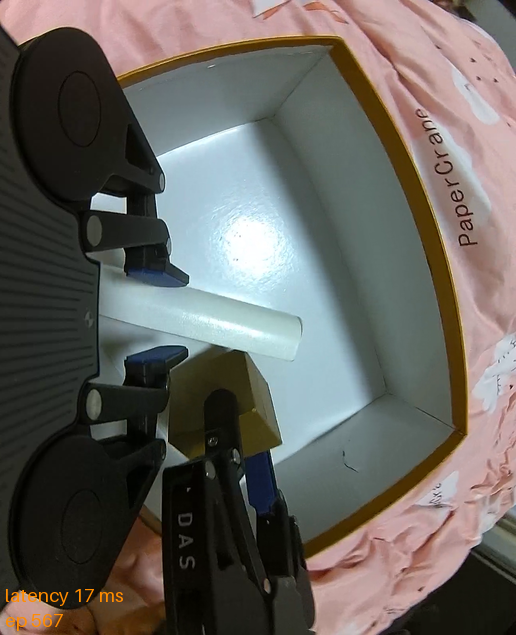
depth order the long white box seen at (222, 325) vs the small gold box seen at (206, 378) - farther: The small gold box.
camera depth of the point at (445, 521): 38.1 cm.
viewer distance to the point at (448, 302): 15.5 cm.
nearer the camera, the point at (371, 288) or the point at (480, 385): The point at (371, 288).
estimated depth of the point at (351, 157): 16.7 cm.
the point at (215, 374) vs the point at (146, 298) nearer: The point at (146, 298).
